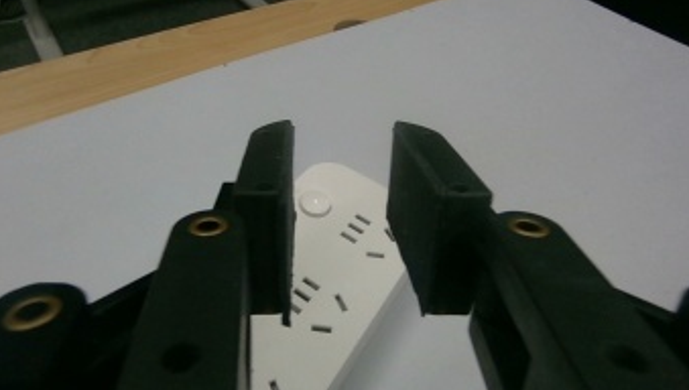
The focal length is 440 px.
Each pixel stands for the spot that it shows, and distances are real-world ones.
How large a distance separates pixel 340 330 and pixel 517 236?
108 millimetres

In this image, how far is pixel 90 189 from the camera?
0.234 meters

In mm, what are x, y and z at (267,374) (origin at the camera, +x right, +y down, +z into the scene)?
(-27, 63, 155)

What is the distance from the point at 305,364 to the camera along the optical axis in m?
0.159

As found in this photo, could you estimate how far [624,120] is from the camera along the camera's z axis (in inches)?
13.63

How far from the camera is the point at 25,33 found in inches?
56.86

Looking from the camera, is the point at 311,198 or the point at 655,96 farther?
the point at 655,96

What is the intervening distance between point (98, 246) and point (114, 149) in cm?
7.0

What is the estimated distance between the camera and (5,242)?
207mm

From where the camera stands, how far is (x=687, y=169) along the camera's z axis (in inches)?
12.46

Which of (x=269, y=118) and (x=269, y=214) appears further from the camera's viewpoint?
(x=269, y=118)

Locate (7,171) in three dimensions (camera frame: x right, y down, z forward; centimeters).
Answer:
(-19.0, -1.3, 23.4)

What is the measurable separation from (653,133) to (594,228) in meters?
0.127

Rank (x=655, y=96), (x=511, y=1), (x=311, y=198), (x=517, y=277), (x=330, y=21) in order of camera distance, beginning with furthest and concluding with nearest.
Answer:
(x=511, y=1)
(x=330, y=21)
(x=655, y=96)
(x=311, y=198)
(x=517, y=277)

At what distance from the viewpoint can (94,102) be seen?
11.99 inches

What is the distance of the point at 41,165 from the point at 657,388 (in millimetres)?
284

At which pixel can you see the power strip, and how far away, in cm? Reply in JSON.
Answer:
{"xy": [330, 279], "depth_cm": 18.3}

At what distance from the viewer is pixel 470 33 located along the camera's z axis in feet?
1.333
